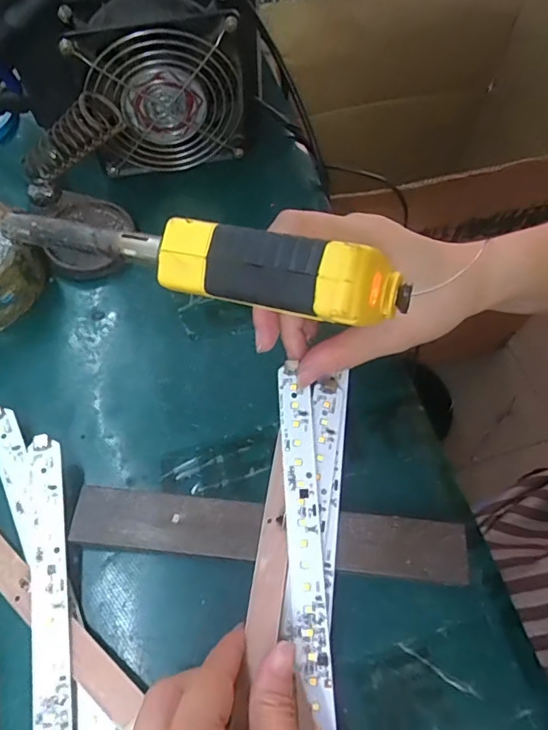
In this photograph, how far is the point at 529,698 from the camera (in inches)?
9.72

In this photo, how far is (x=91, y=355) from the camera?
32.9 centimetres

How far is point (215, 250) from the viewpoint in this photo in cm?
18.7

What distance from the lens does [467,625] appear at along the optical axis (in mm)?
260

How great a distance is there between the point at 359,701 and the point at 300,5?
84.5 cm

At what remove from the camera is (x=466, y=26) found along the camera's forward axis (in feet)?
2.572

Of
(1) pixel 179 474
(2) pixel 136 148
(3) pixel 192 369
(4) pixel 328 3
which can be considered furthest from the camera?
(4) pixel 328 3

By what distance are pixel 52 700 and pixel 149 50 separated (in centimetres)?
37.4

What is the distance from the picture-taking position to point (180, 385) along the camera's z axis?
0.325 m

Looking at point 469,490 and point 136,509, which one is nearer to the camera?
point 136,509

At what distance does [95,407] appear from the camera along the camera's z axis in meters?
0.315

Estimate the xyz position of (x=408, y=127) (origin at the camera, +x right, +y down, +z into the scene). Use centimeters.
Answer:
(27.5, -48.6, 101.3)

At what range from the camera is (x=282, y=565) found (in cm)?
25.1

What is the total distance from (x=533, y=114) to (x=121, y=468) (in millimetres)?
1113

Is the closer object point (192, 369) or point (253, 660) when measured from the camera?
point (253, 660)

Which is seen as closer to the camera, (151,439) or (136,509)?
(136,509)

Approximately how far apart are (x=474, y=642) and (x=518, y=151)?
3.884 feet

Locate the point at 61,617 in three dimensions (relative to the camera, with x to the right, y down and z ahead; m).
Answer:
(-0.106, 0.126, 0.249)

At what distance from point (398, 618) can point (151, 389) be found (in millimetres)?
195

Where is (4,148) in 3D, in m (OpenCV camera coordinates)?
(-0.239, -0.192, 0.431)

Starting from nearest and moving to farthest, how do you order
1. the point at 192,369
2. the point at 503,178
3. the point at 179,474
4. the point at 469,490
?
the point at 179,474 < the point at 192,369 < the point at 503,178 < the point at 469,490

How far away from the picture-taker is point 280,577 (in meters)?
0.249

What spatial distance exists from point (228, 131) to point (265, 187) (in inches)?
2.10
